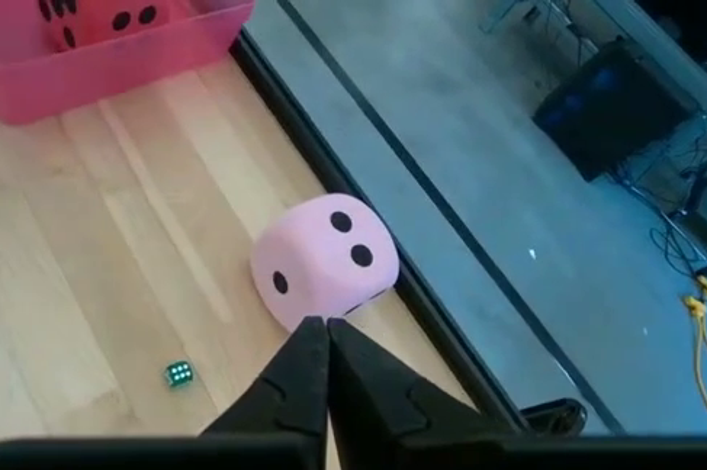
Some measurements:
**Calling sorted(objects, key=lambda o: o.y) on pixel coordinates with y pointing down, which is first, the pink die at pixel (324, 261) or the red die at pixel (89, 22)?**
the red die

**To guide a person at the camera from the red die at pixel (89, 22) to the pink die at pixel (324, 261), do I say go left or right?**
right

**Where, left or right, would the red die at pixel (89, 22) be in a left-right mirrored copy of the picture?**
right

